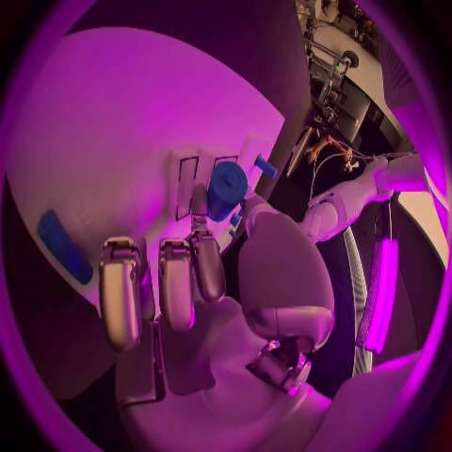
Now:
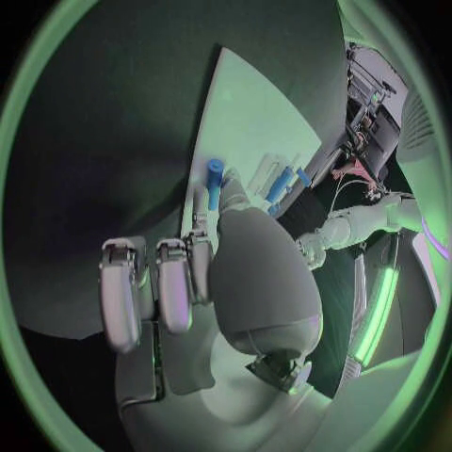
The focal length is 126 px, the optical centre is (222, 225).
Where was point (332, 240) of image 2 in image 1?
[319, 232]
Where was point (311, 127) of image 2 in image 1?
[258, 96]
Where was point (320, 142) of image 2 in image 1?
[283, 122]
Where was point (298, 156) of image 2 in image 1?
[251, 144]
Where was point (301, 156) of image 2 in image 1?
[257, 143]
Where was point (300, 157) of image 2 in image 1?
[256, 145]
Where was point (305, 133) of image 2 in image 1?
[250, 105]
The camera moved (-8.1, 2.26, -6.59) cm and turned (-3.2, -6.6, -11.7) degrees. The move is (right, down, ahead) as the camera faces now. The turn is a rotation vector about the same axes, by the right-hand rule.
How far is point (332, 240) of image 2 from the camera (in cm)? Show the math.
Same point in image 1: (319, 232)
Lens distortion: too large to triangulate
Depth by eye ≈ 32.7 cm
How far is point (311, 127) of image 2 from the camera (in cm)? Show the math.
Same point in image 1: (258, 96)
Lens distortion: too large to triangulate
Depth by eye ≈ 17.7 cm
